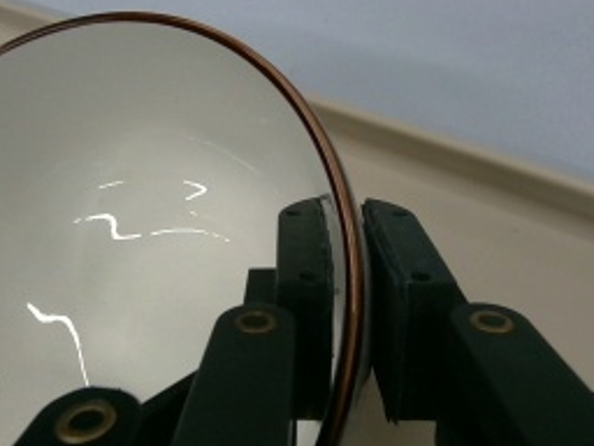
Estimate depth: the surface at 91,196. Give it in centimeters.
~11.0 centimetres
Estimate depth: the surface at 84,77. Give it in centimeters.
~9.0 centimetres
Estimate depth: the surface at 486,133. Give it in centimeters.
~13.7 centimetres
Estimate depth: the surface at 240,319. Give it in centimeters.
~6.7 centimetres
